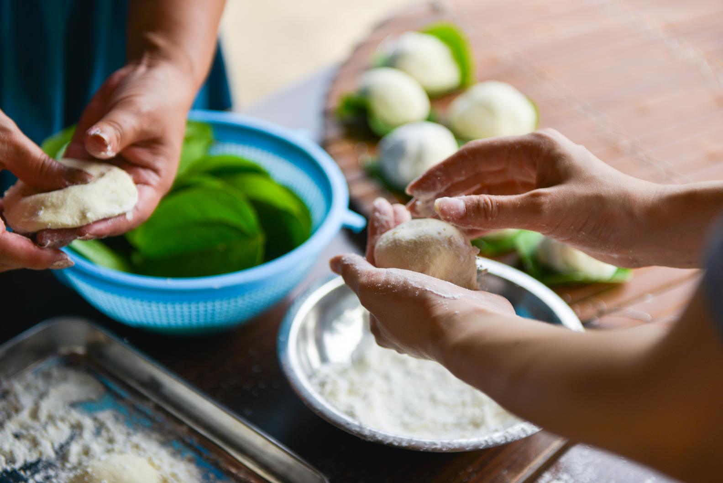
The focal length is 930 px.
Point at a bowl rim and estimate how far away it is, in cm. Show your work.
Position in the image: (389, 437)
Opposite edges: (287, 379), (582, 331)
Size in pixels = √((582 − 287)² + (379 − 331)²) = 299 px
True size ≈ 22.1 cm
Distance = focal length × true size / size in pixels = 930 × 22.1 / 299 = 68.7 cm
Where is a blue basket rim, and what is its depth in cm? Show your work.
Position in the image: (262, 268)
Opposite edges: (104, 281), (334, 163)
Size in pixels = √((334 − 104)² + (281 − 163)²) = 259 px
True size ≈ 21.4 cm
Distance = focal length × true size / size in pixels = 930 × 21.4 / 259 = 76.8 cm
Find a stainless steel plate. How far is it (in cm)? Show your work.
Position in the image: (343, 336)
Opposite edges: (280, 360), (580, 325)
Size in pixels = √((580 − 280)² + (360 − 325)²) = 302 px
True size ≈ 24.5 cm
Distance = focal length × true size / size in pixels = 930 × 24.5 / 302 = 75.4 cm
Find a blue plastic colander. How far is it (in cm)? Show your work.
Position in the image: (241, 284)
Opposite edges: (122, 321), (332, 161)
Size in pixels = √((332 − 122)² + (321 − 161)²) = 264 px
True size ≈ 21.6 cm
Distance = focal length × true size / size in pixels = 930 × 21.6 / 264 = 76.1 cm
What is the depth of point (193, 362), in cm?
77.9
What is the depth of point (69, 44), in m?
0.937
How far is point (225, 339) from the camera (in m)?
0.802
